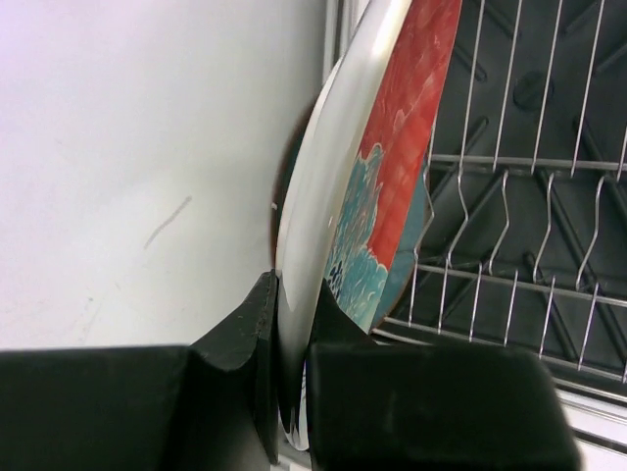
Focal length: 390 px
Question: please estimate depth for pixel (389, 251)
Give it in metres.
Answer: About 0.251 m

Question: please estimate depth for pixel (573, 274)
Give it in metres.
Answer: About 0.348 m

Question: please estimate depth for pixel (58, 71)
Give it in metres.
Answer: About 0.287 m

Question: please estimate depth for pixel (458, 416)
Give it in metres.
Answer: About 0.030 m

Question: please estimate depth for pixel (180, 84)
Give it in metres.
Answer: About 0.382 m

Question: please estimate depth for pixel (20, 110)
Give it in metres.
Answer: About 0.270 m

